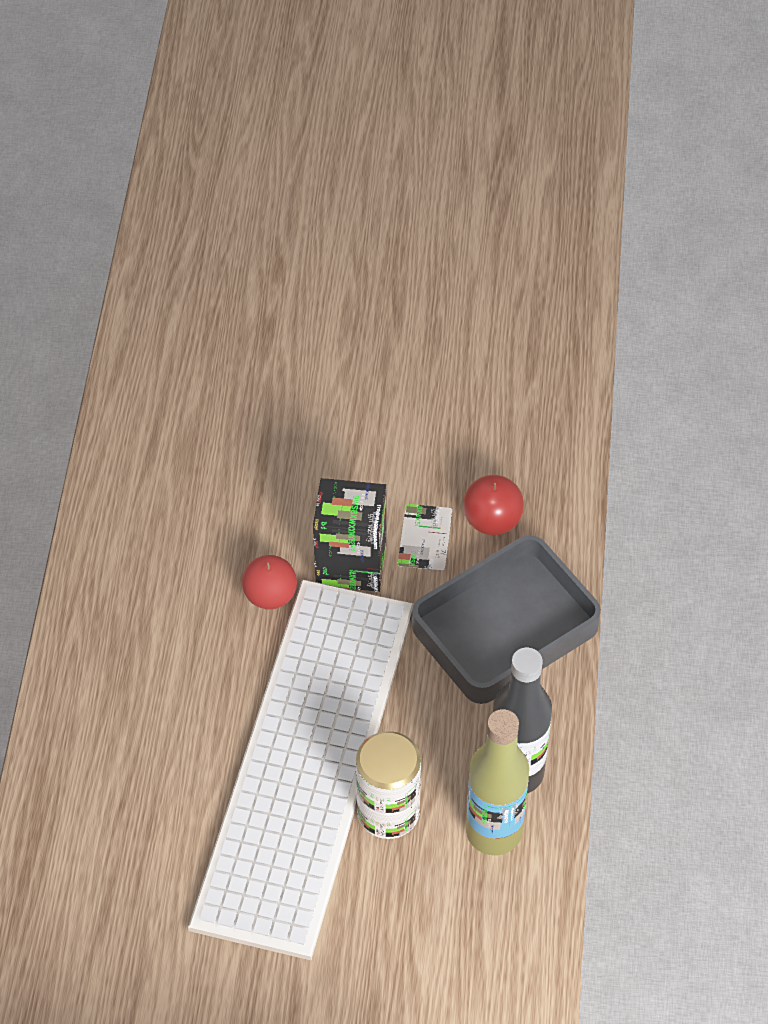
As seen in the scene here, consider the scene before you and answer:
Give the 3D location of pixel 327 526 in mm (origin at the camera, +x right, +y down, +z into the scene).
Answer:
(-61, 16, 2497)

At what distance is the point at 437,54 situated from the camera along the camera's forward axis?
10.065ft

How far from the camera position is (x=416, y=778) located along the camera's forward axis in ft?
7.675

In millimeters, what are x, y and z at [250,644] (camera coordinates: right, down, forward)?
(-148, 147, 2556)

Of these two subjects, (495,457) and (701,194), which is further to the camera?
(701,194)

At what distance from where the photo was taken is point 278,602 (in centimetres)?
255.0

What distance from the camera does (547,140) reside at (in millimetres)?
2980

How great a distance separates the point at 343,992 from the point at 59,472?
148.6 centimetres

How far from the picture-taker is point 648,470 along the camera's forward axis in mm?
3627

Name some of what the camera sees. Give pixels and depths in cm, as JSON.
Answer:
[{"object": "keyboard", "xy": [302, 771], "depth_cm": 245.2}, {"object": "tray", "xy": [504, 616], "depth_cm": 257.2}]

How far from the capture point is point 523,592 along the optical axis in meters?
2.590

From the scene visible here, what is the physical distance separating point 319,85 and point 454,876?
114.7 cm

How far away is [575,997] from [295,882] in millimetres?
308

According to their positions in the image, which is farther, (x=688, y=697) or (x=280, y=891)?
(x=688, y=697)

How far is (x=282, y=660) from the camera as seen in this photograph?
8.295ft

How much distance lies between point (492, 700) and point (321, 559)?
0.245 metres

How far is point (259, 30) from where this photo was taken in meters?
3.093

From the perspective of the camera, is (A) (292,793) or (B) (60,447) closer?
(A) (292,793)
